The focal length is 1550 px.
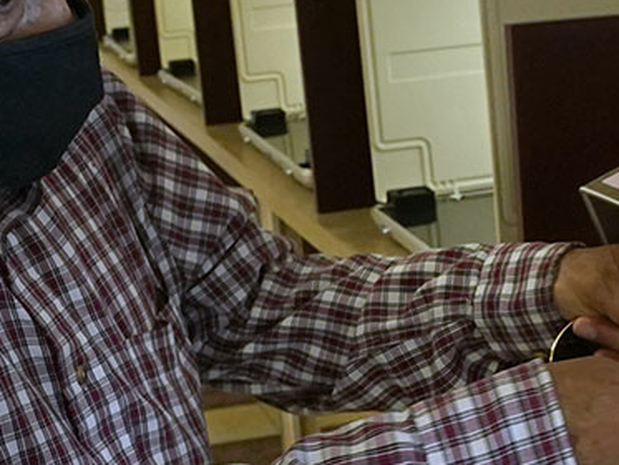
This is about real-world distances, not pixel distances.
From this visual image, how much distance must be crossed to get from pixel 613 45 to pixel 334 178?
0.98 metres

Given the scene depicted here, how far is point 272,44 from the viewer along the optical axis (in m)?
3.17

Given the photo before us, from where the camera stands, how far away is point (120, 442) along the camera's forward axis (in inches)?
52.5

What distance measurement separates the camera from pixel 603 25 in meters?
1.64

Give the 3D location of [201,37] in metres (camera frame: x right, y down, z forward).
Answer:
(-0.24, -0.43, 3.45)

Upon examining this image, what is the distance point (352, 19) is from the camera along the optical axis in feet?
8.37

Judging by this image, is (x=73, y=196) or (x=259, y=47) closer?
(x=73, y=196)

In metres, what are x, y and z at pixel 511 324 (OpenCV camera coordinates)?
(0.19, 0.08, 1.43)

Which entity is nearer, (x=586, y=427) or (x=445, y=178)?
(x=586, y=427)

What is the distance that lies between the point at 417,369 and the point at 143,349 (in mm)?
283

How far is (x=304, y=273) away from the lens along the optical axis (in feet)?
5.23

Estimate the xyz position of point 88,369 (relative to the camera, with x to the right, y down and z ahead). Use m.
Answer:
(-0.19, 0.12, 1.32)

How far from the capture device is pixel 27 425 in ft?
4.21

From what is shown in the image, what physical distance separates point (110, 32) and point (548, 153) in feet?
13.1

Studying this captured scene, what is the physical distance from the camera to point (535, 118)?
164cm

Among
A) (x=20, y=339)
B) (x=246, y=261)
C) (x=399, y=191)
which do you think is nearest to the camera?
(x=20, y=339)

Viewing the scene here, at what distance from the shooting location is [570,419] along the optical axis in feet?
3.37

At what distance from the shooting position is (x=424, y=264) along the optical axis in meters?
1.53

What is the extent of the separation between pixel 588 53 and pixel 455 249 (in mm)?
282

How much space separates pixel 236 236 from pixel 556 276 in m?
0.35

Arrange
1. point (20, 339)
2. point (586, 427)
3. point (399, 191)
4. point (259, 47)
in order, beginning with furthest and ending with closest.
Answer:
point (259, 47)
point (399, 191)
point (20, 339)
point (586, 427)

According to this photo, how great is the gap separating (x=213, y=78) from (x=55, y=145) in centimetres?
224

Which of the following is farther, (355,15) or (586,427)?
(355,15)
